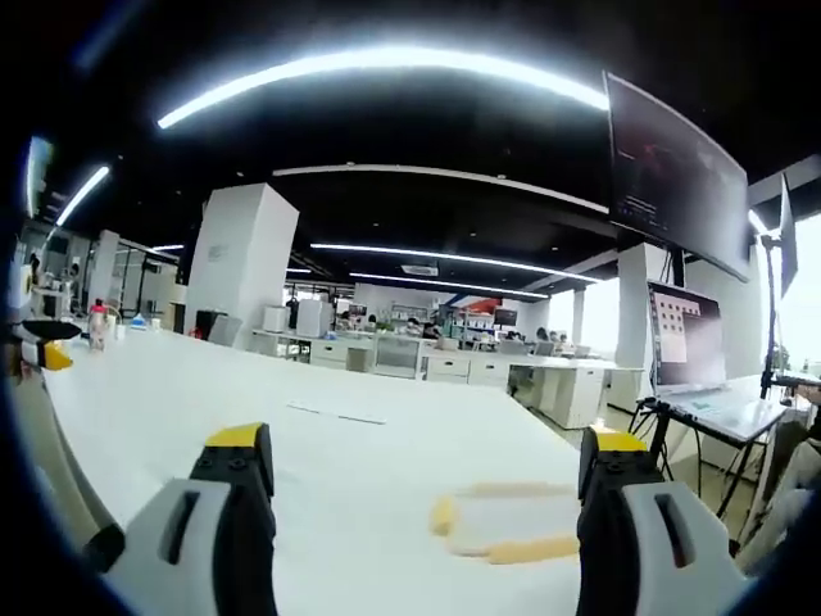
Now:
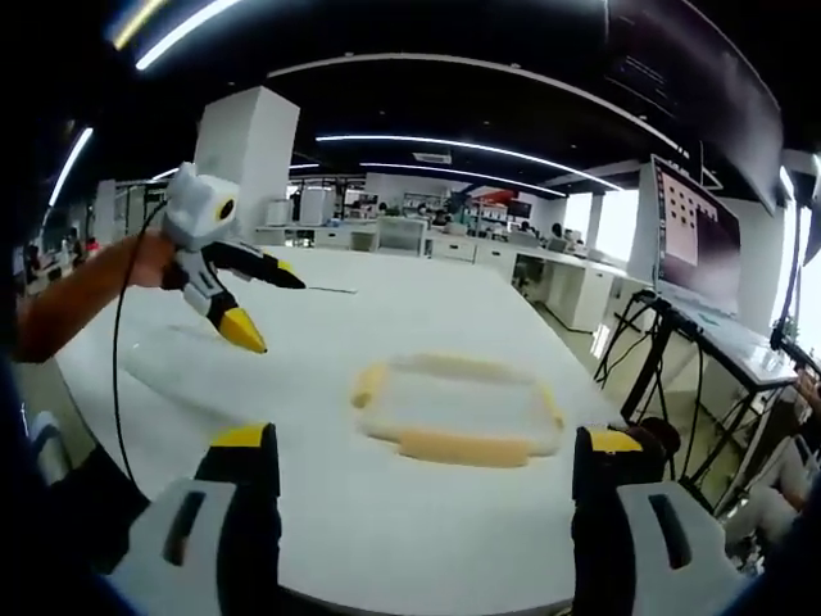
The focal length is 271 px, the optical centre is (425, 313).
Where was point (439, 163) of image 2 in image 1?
[426, 275]
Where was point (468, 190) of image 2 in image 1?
[454, 301]
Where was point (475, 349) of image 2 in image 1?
[513, 472]
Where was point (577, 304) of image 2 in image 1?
[571, 404]
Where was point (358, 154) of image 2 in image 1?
[349, 264]
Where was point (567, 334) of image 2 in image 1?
[565, 433]
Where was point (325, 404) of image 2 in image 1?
[412, 536]
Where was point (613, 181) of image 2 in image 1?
[593, 275]
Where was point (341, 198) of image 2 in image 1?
[334, 308]
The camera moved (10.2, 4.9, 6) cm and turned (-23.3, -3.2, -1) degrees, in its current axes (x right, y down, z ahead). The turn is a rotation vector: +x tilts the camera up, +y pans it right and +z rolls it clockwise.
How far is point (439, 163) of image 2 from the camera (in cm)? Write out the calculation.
In image 1: (426, 275)
Lens distortion: too large to triangulate
Estimated depth: about 501.0 cm
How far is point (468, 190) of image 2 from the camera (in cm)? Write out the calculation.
In image 1: (454, 301)
Lens distortion: too large to triangulate
Estimated depth: about 517.3 cm
